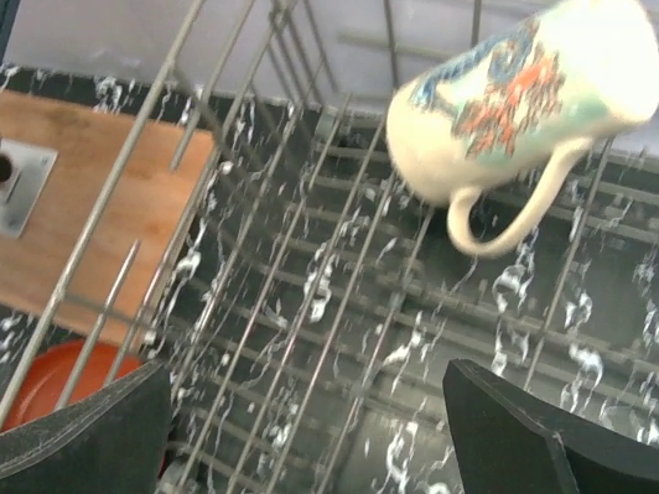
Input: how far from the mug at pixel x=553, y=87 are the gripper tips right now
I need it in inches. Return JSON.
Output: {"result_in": 8.6}
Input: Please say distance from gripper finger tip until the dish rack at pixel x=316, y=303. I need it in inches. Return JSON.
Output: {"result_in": 12.5}
